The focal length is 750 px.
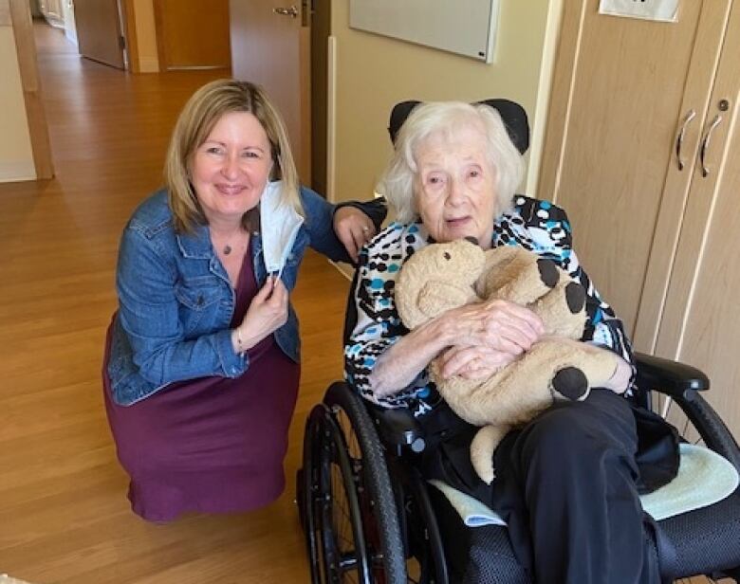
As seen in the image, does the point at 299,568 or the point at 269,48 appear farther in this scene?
the point at 269,48

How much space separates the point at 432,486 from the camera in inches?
48.8

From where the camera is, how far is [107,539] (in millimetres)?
1806

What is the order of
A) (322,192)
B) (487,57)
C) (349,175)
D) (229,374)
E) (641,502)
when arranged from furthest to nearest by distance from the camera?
(322,192) > (349,175) > (487,57) > (229,374) > (641,502)

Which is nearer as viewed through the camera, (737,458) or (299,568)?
(737,458)

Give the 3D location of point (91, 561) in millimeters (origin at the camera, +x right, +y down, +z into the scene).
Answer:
(-643, 624, 1740)

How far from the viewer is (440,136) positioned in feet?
4.54

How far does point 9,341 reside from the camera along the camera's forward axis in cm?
262

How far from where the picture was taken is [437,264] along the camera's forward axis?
1270 millimetres

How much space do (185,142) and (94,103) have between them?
16.4 ft

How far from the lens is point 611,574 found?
1018mm

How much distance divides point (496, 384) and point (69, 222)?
3.05 metres

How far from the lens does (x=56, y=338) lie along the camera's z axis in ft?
8.70

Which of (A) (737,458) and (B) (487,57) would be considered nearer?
(A) (737,458)

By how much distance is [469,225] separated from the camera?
138 cm

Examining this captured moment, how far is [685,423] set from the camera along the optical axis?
180cm

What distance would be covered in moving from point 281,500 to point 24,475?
0.69 meters

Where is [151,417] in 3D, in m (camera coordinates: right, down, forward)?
(-0.49, 0.28, 1.70)

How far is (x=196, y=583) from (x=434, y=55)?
1.64m

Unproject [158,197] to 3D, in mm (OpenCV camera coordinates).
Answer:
(-447, -200, 1595)

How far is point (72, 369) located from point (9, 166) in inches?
90.2

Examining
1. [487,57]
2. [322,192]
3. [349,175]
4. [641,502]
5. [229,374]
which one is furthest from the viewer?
[322,192]

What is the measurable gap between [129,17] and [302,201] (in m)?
6.30
